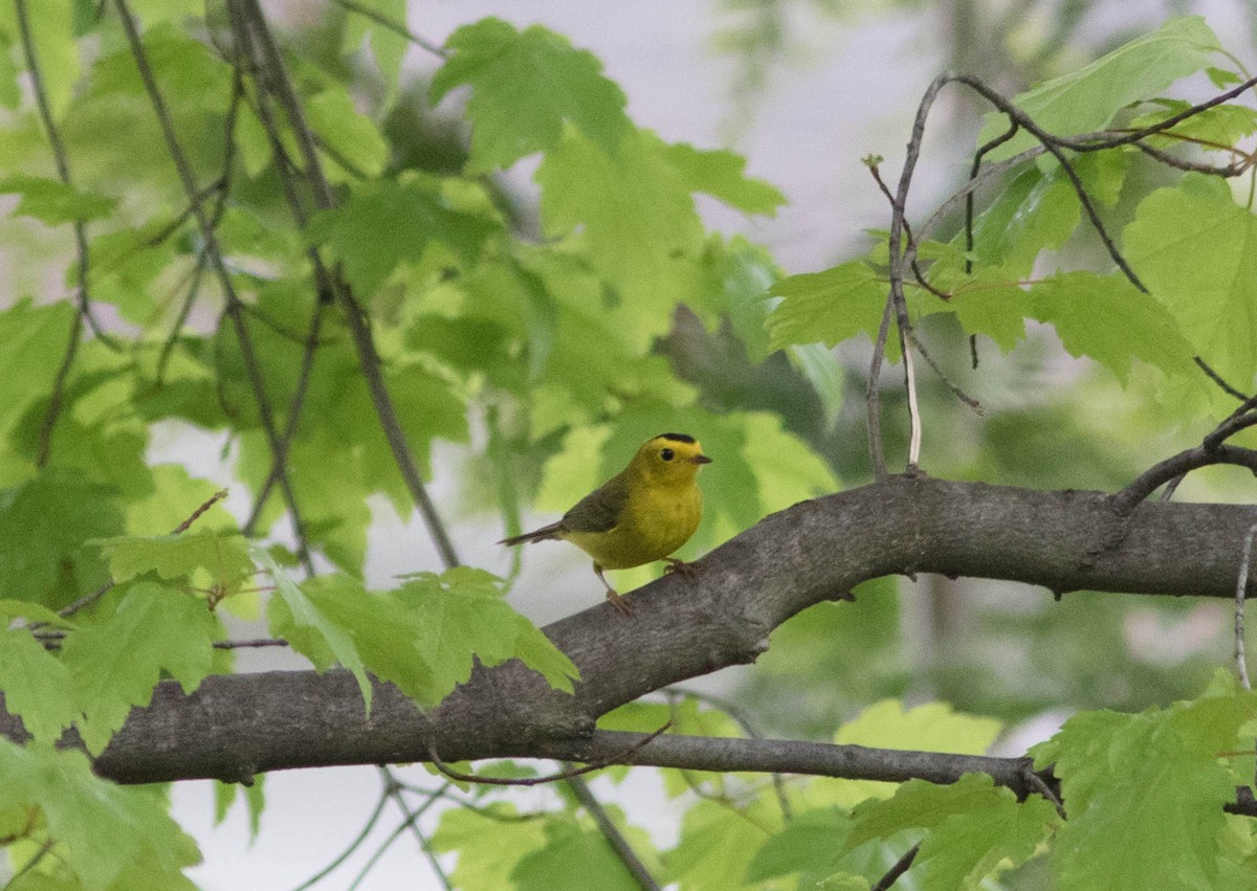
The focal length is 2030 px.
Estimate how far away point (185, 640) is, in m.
0.78
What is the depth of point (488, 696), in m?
0.86
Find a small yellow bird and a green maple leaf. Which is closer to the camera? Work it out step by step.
Small yellow bird: pixel (636, 512), depth ~ 108.5 cm
Green maple leaf: pixel (1108, 83), depth ~ 88.7 cm
Depths: 88.7 < 108.5
Closer: green maple leaf
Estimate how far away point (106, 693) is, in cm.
77.1
